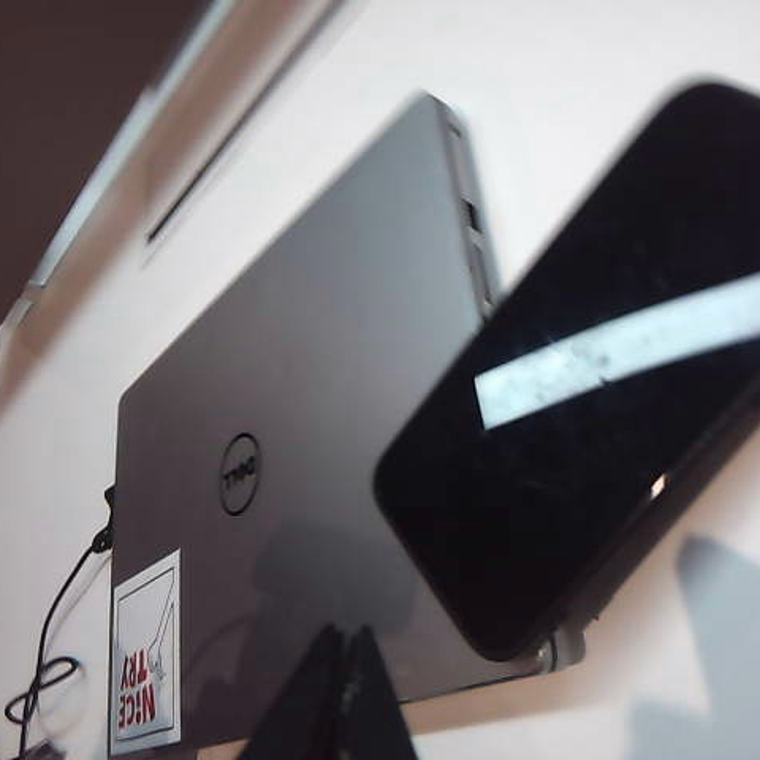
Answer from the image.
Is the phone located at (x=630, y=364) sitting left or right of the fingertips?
right

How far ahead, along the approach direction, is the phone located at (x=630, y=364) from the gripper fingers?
11 cm

